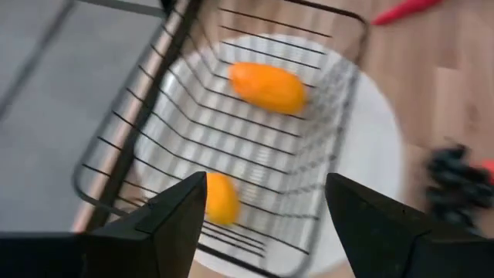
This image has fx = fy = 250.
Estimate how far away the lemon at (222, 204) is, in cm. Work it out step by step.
True span: about 5.9 cm
Endpoints: (222, 224), (223, 175)
Span in the image = sqrt((223 - 222)^2 + (224 - 175)^2) = 49 px
Depth = focal length * true span / span in the image = 250 * 5.9 / 49 = 30.1 cm
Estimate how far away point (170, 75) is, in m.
0.40
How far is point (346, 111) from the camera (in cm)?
37.6
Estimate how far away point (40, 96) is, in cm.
145.0
